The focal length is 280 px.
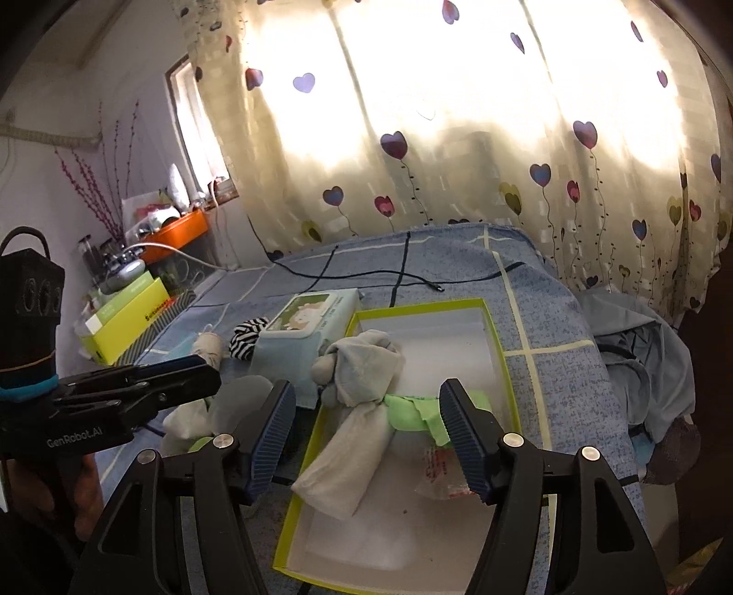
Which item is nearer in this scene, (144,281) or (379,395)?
(379,395)

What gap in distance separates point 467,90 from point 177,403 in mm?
639

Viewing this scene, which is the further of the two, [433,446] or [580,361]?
[580,361]

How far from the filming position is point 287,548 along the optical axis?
13.2 centimetres

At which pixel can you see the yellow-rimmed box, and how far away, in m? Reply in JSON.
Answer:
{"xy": [496, 348], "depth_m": 0.238}

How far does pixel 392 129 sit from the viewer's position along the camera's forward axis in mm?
506

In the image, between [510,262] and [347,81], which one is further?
[347,81]

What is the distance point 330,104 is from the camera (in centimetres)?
48.1

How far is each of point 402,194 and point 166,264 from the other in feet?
2.248

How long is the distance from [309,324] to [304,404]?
8.0cm

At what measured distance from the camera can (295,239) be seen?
2.218ft

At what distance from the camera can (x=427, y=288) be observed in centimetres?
40.4

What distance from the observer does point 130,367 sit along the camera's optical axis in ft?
0.487

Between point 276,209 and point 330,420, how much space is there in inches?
21.50

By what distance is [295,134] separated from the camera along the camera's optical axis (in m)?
0.514

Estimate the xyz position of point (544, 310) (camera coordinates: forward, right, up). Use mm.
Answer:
(288, 212, 2)

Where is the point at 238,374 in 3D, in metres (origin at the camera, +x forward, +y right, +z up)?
(0.343, -0.171, -0.084)

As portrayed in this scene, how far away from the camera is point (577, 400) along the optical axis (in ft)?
0.613
